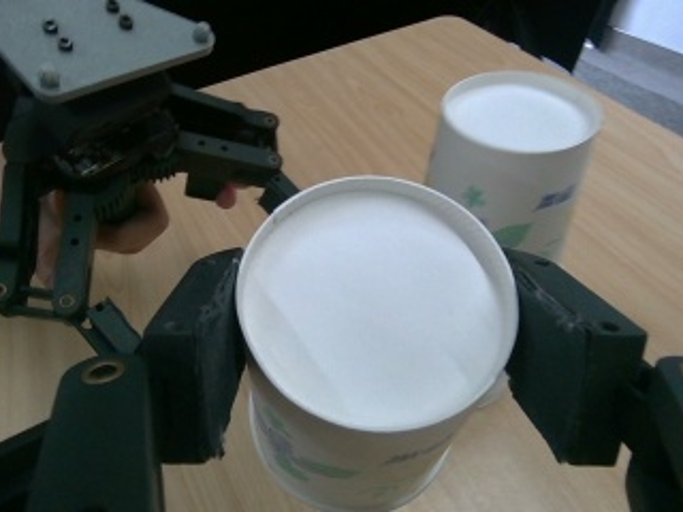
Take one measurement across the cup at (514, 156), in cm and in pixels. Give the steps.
True span: about 5.3 cm
Edges: (437, 133), (582, 178)
Span in pixels = sqrt((582 - 437)^2 + (178 - 133)^2) = 152 px
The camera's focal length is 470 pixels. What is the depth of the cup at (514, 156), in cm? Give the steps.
Depth = focal length * true span / span in pixels = 470 * 5.3 / 152 = 16.4 cm
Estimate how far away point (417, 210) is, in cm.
9.4
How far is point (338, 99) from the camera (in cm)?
50.9
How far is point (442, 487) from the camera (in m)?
0.246
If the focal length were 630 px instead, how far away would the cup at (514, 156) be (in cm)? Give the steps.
Depth = focal length * true span / span in pixels = 630 * 5.3 / 152 = 22.0 cm
